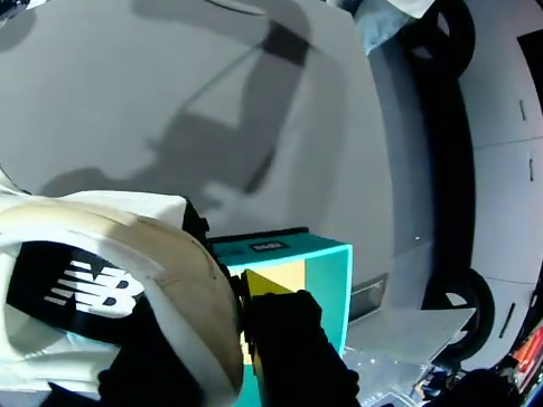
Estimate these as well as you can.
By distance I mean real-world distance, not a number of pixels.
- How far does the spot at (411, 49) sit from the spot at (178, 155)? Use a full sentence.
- The direct distance between the spot at (178, 155) and the spot at (411, 49) works out to 260.4 cm.
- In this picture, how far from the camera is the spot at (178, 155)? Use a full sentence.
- Looking through the camera, the spot at (178, 155) is about 37.8 cm away.
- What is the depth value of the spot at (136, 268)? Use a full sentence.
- The spot at (136, 268) appears at a camera distance of 6.7 cm.
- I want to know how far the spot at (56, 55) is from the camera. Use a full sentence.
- The spot at (56, 55) sits 25.9 cm from the camera.
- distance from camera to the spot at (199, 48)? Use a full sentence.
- The estimated depth of the spot at (199, 48) from the camera is 38.1 cm.
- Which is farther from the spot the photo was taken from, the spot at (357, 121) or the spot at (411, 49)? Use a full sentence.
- Depth comparison of the spot at (357, 121) and the spot at (411, 49): the farther is the spot at (411, 49).
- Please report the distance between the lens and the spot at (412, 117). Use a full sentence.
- The camera sees the spot at (412, 117) at a depth of 178.5 cm.
